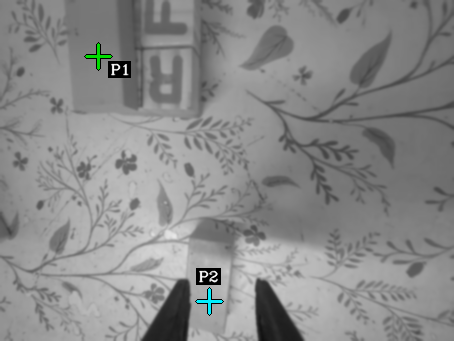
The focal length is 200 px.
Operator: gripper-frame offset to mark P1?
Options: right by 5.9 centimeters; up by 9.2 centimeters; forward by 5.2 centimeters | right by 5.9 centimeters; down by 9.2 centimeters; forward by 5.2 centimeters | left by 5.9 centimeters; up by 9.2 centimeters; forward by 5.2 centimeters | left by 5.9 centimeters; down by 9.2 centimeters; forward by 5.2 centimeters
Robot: left by 5.9 centimeters; up by 9.2 centimeters; forward by 5.2 centimeters
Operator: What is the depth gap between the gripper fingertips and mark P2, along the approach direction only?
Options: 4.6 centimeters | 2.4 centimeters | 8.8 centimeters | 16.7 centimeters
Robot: 2.4 centimeters
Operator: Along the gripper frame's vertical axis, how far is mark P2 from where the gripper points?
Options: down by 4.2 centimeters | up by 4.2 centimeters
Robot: down by 4.2 centimeters
